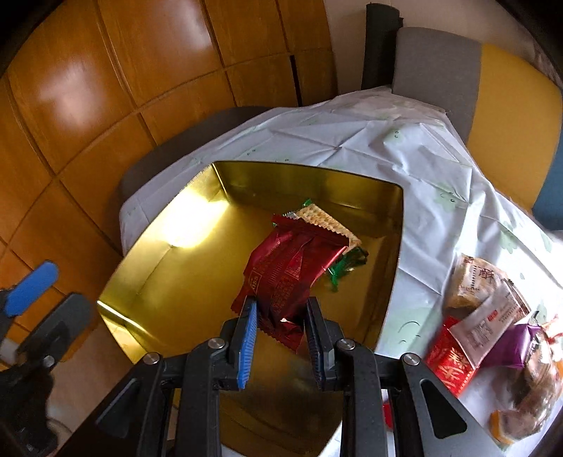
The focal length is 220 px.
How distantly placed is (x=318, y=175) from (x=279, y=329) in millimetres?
201

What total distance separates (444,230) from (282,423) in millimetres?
271

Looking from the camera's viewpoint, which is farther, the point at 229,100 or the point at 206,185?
the point at 229,100

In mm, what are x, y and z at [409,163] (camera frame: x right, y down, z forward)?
(215, -137, 294)

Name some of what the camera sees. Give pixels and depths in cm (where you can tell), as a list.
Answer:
- tin [176,267]: 26.0 cm
- cracker packet [327,225]
- dark red snack packet [289,267]: 10.9 cm

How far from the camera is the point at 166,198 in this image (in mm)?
371

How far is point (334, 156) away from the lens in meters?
0.338

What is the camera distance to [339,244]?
11.1 centimetres

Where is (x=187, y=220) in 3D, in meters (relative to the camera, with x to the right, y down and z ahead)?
(-0.138, -0.037, 0.300)

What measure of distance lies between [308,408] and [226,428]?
0.252 ft

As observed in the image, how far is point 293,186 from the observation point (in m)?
0.283

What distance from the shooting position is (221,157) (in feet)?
1.393

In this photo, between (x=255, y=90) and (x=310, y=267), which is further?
(x=255, y=90)

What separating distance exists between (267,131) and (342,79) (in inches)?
42.26

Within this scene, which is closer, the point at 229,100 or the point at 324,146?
the point at 324,146

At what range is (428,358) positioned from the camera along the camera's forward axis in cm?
14.1

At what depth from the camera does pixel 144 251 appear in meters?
0.244

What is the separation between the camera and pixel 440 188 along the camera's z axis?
0.251 m
